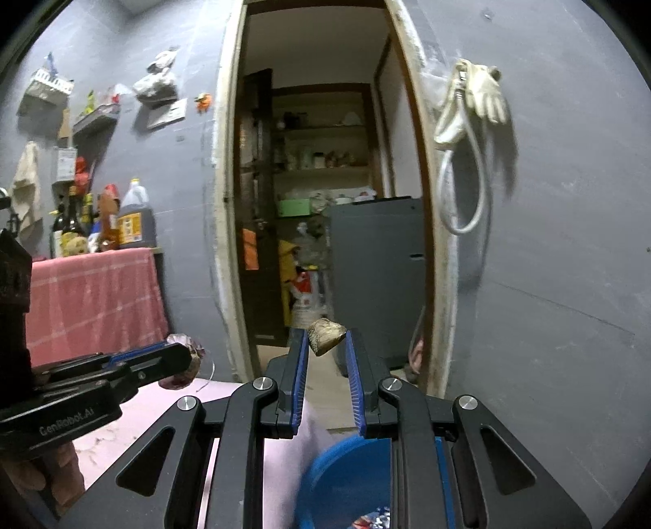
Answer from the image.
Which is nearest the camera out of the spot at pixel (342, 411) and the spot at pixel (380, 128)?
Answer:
The spot at pixel (342, 411).
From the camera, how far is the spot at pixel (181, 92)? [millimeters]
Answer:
Around 645mm.
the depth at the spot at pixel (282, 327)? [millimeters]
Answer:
1652mm from the camera.
